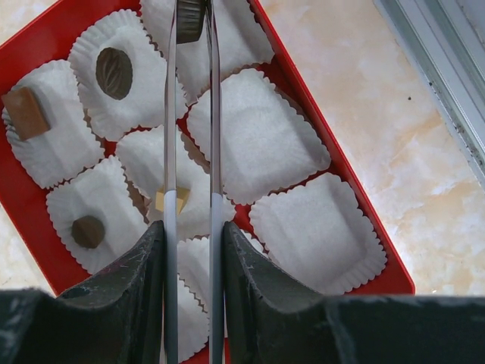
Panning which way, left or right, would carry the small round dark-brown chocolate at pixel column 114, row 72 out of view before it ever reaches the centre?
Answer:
Right
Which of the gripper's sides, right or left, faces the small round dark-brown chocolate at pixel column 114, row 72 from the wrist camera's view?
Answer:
Left
